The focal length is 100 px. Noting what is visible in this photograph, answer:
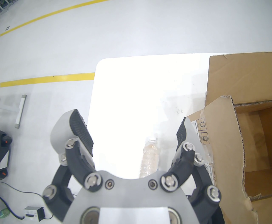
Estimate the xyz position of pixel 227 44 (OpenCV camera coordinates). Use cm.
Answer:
(114.3, -82.3, 110.6)

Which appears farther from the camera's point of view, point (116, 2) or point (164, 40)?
point (116, 2)

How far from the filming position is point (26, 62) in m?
1.449

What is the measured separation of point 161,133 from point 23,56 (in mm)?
2414

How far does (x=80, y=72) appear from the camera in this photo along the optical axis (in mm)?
1274

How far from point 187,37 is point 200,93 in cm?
120.3

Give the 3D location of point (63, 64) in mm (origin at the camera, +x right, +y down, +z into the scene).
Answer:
(-928, -667, 1332)

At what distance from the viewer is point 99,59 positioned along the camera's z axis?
1297 mm

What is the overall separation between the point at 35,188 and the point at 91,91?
1.325m

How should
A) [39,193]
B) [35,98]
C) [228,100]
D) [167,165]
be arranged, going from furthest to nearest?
[35,98], [39,193], [167,165], [228,100]

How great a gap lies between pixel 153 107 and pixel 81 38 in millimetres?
1683

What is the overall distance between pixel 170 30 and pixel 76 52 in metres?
1.292

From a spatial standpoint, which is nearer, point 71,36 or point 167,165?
point 167,165

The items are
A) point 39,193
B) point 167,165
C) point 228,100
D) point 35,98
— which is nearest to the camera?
point 228,100

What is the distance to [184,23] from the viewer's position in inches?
48.83

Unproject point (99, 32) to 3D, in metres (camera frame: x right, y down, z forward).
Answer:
(-0.469, -1.169, 1.415)

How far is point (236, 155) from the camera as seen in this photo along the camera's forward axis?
0.500ft

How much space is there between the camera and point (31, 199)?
41.66 inches

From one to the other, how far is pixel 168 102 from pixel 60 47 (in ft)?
5.975

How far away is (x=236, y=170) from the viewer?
15.2 cm

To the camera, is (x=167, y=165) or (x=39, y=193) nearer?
(x=167, y=165)

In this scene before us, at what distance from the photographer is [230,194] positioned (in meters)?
0.172

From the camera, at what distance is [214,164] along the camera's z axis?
24.0cm
